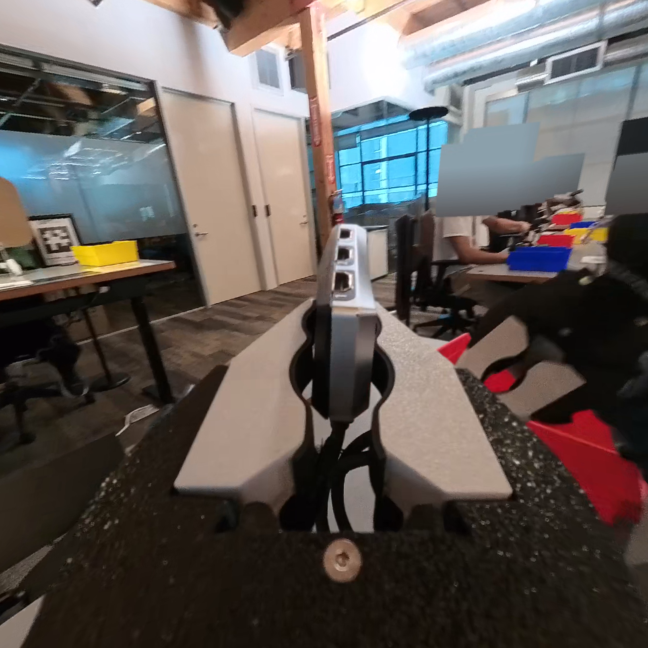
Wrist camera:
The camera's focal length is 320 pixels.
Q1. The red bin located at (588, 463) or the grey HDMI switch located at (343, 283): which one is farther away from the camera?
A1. The red bin

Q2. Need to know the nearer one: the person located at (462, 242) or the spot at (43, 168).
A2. The person located at (462, 242)

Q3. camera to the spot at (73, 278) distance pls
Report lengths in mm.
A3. 1379 millimeters

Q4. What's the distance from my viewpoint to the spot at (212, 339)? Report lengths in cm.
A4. 315.4 centimeters

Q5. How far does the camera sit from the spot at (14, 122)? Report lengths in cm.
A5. 286.1 centimeters

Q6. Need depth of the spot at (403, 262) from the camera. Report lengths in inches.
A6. 91.3 inches

